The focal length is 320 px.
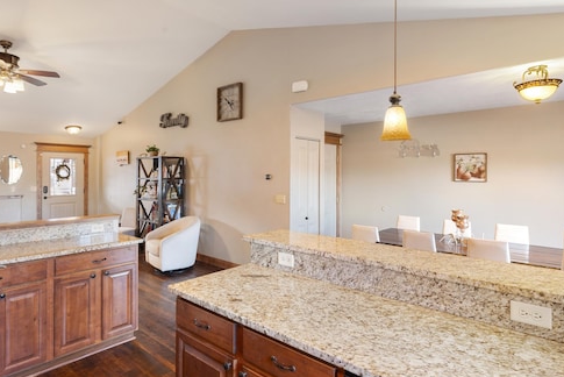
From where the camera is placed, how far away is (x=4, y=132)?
22.2ft

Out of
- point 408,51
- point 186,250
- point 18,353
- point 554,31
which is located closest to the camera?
point 18,353

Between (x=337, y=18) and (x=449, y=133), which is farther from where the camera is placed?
(x=449, y=133)

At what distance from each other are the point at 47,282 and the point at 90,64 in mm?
3984

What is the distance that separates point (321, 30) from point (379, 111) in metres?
1.69

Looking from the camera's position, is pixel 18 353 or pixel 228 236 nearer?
pixel 18 353

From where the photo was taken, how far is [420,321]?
1.35 metres

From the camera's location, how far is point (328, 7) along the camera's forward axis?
3166mm

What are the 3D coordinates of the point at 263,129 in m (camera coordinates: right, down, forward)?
(-0.28, -0.86, 4.59)

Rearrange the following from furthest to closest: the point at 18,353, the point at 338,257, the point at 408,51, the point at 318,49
the point at 318,49, the point at 408,51, the point at 18,353, the point at 338,257

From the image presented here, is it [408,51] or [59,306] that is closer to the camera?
[59,306]

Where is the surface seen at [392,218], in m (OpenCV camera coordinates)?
(2.10, 0.56, 6.18)

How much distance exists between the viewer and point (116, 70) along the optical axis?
17.4ft

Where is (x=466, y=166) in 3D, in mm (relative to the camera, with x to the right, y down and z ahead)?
(3032, -363, 5321)

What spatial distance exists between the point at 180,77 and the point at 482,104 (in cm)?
501

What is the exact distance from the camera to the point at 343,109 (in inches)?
189

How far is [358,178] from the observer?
6.54 m

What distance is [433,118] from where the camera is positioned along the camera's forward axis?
220 inches

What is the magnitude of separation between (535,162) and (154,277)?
5.81m

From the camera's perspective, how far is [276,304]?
4.93 feet

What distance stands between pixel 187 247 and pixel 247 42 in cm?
326

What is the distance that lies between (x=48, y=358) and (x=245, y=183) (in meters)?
3.05

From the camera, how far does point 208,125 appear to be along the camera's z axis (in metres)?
5.35
